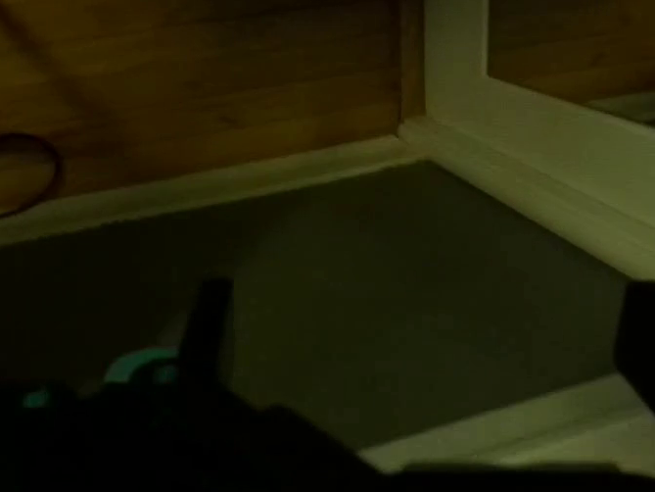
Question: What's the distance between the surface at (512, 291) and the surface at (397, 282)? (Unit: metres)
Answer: 0.131 m

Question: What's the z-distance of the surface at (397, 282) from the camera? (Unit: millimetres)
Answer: 870 mm

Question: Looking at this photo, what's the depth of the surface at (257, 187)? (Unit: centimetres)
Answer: 117.5 cm

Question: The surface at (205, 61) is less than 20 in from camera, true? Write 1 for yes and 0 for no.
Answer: 0

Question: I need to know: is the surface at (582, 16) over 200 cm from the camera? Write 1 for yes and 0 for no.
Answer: 0

